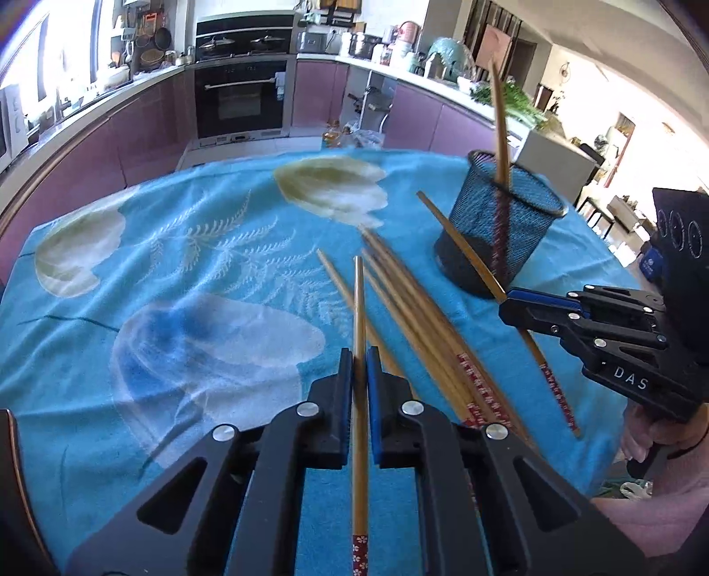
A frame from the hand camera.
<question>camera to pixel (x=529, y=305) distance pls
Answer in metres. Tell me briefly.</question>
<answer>0.14 m from the camera.</answer>
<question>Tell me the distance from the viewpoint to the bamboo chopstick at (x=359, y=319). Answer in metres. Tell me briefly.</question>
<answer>Roughly 0.14 m.</answer>
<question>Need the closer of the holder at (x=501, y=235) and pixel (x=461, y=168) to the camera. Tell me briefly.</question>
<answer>The holder at (x=501, y=235), by the look of it.</answer>
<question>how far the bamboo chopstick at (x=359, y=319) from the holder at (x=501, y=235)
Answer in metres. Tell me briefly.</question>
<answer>Estimated: 0.12 m.</answer>
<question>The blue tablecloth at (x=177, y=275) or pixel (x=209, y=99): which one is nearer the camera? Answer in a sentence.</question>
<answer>It looks like the blue tablecloth at (x=177, y=275) is nearer.</answer>
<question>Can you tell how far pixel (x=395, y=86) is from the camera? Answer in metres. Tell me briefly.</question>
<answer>Looks like 1.17 m.</answer>
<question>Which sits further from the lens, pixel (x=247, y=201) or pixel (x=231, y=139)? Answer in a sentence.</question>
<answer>Pixel (x=231, y=139) sits farther back.</answer>
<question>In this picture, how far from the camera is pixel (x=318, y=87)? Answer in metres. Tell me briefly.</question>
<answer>1.82 m or so.</answer>
